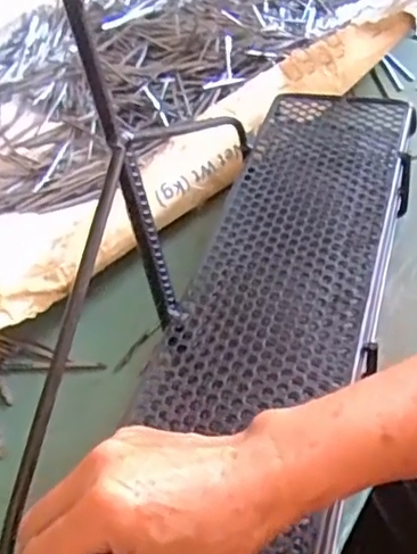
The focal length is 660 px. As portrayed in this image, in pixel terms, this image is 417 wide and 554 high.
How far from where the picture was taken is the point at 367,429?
1.000 feet

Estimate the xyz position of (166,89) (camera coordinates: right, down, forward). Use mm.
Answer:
(-53, -242, 829)

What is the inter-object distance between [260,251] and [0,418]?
273 millimetres

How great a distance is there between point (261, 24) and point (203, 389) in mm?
550

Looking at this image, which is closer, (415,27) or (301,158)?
(301,158)

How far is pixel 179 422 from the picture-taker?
54.4cm

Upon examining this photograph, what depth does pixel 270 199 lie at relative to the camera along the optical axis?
0.674 m

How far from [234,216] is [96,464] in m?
0.422

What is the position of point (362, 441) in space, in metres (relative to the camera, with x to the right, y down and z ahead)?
(0.070, 0.074, 0.302)

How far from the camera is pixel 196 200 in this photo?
2.216 ft

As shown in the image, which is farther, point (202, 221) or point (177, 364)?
point (202, 221)

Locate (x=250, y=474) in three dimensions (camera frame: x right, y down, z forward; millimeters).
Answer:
(19, 86, 298)

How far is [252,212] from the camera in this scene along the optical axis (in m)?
0.679

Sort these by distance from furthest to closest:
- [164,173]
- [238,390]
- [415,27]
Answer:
[415,27] → [164,173] → [238,390]

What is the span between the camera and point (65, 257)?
60.0cm

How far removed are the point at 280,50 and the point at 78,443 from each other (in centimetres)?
54.8

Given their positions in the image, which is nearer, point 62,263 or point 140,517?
point 140,517

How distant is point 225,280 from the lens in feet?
2.078

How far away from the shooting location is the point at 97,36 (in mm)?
991

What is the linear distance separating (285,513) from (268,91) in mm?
519

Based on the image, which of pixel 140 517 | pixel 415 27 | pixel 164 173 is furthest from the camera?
pixel 415 27

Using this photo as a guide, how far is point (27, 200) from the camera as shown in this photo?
2.427ft

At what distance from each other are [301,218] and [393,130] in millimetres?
131
